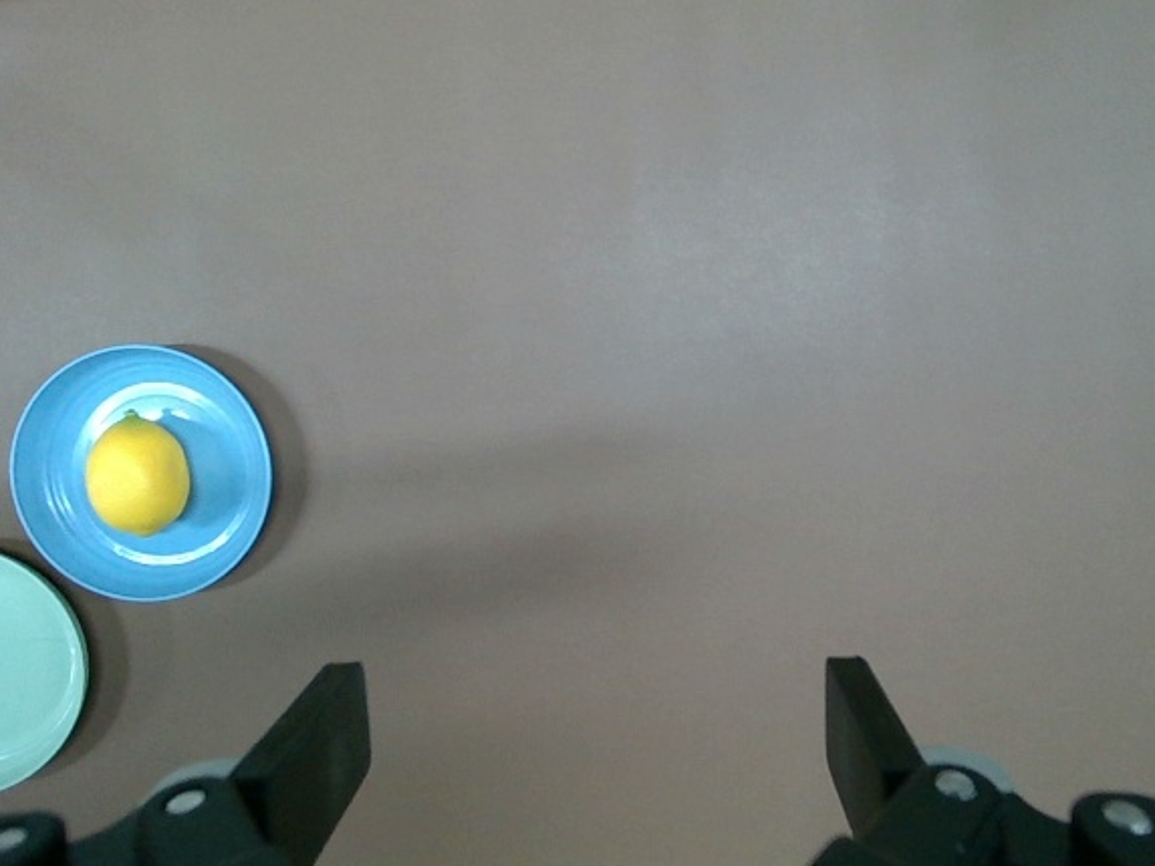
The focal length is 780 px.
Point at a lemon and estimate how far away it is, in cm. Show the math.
Pixel: (136, 464)
Edge pixels: (98, 439), (177, 517)
Apparent size = sqrt((177 - 98)**2 + (517 - 439)**2) = 111 px
Physical size ~ 7.7 cm
Depth = focal length * physical size / apparent size = 780 * 7.7 / 111 = 54.1 cm
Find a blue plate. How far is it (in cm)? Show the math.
Pixel: (164, 383)
Edge pixels: (48, 380), (233, 565)
Apparent size = sqrt((233 - 48)**2 + (565 - 380)**2) = 262 px
Physical size ~ 20.0 cm
Depth = focal length * physical size / apparent size = 780 * 20.0 / 262 = 59.5 cm
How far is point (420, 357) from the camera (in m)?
0.609
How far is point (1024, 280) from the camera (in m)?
0.603
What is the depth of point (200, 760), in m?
0.630
